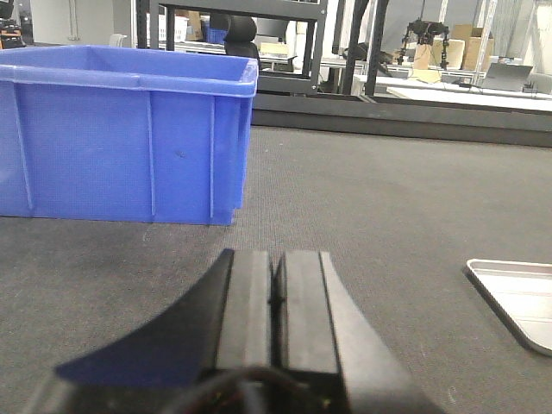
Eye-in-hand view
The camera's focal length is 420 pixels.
From where this photo was taken, how far away is pixel (201, 204)? Along the camera's viewing axis, pixel (201, 204) is 498 millimetres out.
What's the camera's distance to pixel (256, 173)? Seen from the camera, pixel (256, 173) lies at a depth of 710 millimetres.
what depth is pixel (510, 325) at The picture puts pixel (510, 325) at a depth of 369 millimetres.
If I'm looking through this camera, how far away is pixel (351, 107)? In this image, the depth of pixel (351, 107) is roughly 1051 millimetres.
